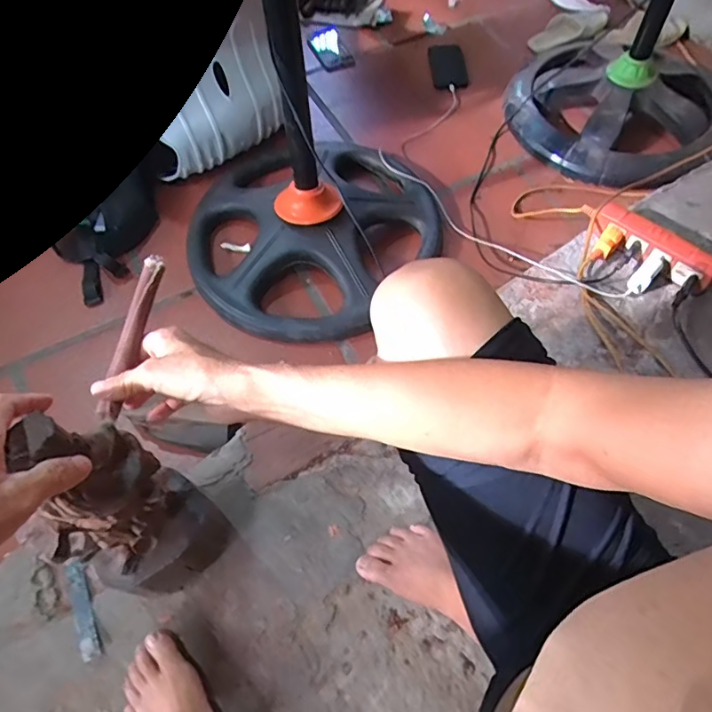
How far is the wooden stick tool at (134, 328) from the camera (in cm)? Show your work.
Edges: (160, 256), (105, 420)
True span parallel to the image plane ≈ 14.0 cm
Span in pixels = √((160 − 105)² + (420 − 256)²) = 173 px
Focal length ≈ 510 px
Distance = focal length × true span / span in pixels = 510 × 14.0 / 173 = 41.3 cm
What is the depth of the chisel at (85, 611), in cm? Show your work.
Edges: (71, 561), (92, 660)
True span parallel to the image plane ≈ 12.2 cm
Span in pixels = √((92 − 71)² + (660 − 561)²) = 101 px
Distance = focal length × true span / span in pixels = 510 × 12.2 / 101 = 61.6 cm
